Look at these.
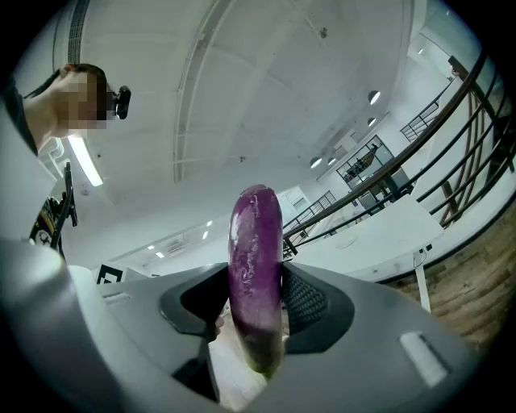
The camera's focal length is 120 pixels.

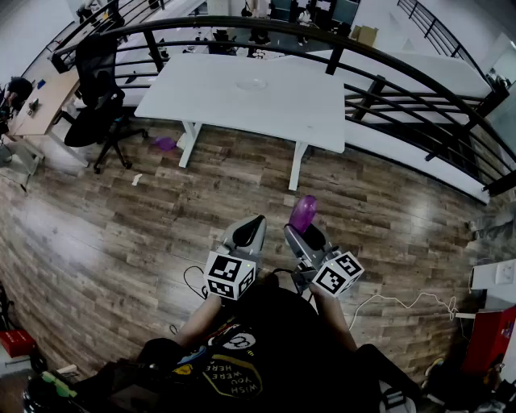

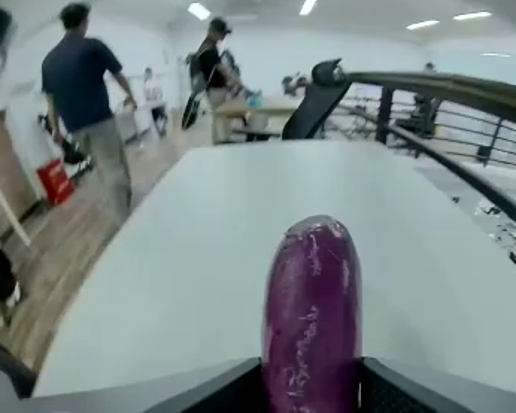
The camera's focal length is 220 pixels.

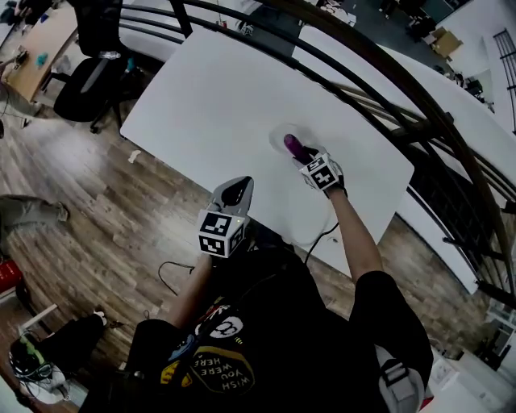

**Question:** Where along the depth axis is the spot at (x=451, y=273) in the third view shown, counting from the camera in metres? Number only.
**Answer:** 0.21

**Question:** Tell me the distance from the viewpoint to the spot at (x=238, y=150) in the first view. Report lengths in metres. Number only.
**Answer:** 3.52

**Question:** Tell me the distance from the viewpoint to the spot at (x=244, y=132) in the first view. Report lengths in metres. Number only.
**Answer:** 3.06

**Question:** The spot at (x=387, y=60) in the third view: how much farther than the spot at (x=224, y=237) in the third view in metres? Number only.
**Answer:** 5.43

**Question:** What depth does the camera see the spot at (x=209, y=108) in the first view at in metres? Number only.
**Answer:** 2.00

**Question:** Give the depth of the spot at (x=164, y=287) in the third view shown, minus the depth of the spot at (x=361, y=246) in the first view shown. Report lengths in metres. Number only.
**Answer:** -0.35

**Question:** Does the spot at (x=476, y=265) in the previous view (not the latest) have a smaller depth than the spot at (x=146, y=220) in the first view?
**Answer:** yes

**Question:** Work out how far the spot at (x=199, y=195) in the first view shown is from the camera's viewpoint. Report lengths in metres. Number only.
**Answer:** 3.07

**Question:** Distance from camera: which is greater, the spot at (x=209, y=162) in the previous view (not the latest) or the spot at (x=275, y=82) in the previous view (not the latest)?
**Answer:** spot at (x=275, y=82) in the previous view (not the latest)

